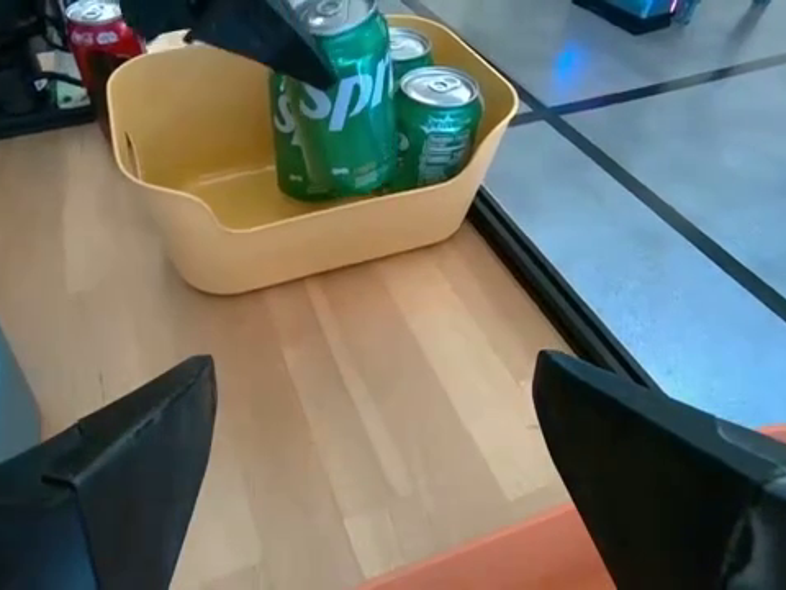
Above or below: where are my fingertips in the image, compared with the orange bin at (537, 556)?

Above.

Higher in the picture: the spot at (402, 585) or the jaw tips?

The jaw tips.

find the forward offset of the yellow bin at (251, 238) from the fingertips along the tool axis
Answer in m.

Approximately 0.241 m.

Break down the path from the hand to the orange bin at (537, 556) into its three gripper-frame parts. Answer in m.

Right by 0.070 m, down by 0.111 m and forward by 0.058 m.

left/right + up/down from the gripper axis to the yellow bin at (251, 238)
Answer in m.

Left by 0.061 m and down by 0.033 m.

